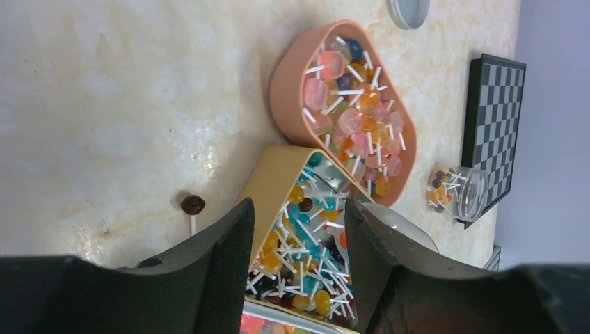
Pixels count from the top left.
How far apart are the jaw tips and the salmon-pink plastic bowl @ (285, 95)?
[A] 10.0 cm
[B] 16.3 cm
=> A
Tool tip moves 14 cm along its heading. Still short of the jar afterwards?
[A] Yes
[B] No
=> A
In which lateral direction, left or right, does the jar sit relative to the gripper?
[A] left
[B] right
=> B
